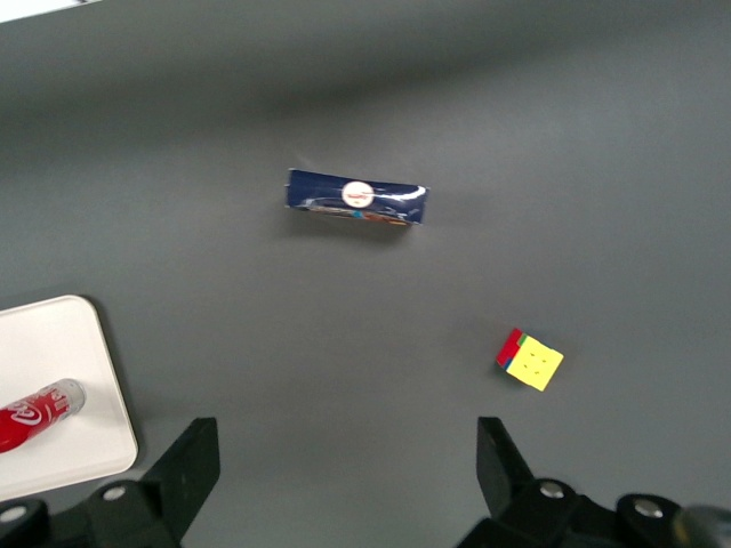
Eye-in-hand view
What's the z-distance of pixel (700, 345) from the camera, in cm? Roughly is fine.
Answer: 63
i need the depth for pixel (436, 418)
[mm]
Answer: 639
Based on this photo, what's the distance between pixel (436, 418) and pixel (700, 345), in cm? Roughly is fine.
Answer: 40
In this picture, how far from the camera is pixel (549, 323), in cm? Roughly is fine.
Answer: 63
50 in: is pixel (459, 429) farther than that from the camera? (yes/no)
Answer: no
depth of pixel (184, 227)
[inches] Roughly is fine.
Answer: 24
